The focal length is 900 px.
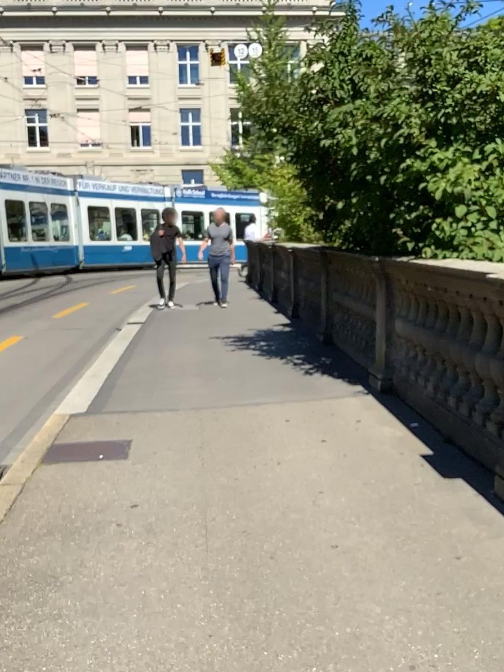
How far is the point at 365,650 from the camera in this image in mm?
2796

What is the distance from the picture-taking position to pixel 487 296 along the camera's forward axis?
4.54 metres

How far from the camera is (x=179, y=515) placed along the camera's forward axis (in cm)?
420

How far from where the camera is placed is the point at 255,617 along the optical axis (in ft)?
10.2

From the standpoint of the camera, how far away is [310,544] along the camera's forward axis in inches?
147

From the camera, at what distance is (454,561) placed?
136 inches

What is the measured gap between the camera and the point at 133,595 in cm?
333

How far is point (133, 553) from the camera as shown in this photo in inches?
148

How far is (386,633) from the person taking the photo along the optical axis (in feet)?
9.52
